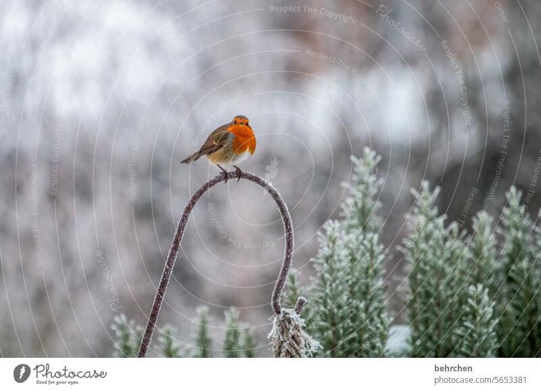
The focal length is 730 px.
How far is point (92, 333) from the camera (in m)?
1.58
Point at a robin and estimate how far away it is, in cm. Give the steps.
Location: (228, 145)
Edges: (180, 162), (253, 130)
Apparent size = sqrt((253 - 180)**2 + (162 - 130)**2) = 80 px
Physical size ~ 12.8 cm
Depth = focal length * physical size / apparent size = 730 * 12.8 / 80 = 116.8 cm
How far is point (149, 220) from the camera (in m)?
1.64
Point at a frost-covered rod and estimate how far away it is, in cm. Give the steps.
Location: (179, 239)
Edges: (137, 355), (282, 199)
Apparent size = sqrt((282 - 137)**2 + (355 - 199)**2) = 213 px
Physical size ~ 32.5 cm
Depth = focal length * physical size / apparent size = 730 * 32.5 / 213 = 111.4 cm
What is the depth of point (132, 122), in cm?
162.1
